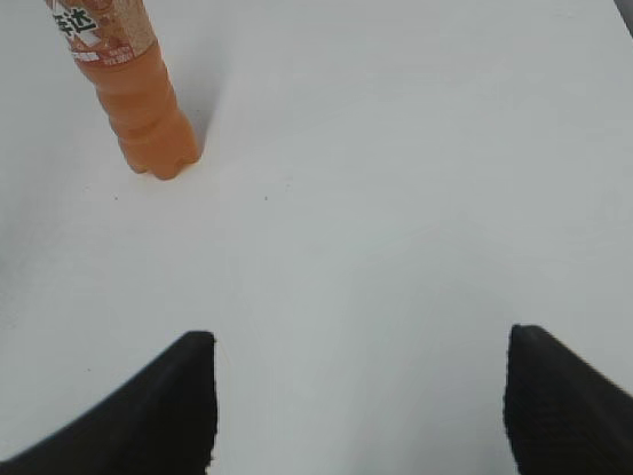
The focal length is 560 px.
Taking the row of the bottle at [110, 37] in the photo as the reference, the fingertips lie below it.
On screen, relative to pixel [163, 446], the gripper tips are higher.
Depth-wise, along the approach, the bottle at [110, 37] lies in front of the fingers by 32 cm.
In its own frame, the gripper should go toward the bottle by 17 cm left and 5 cm up.
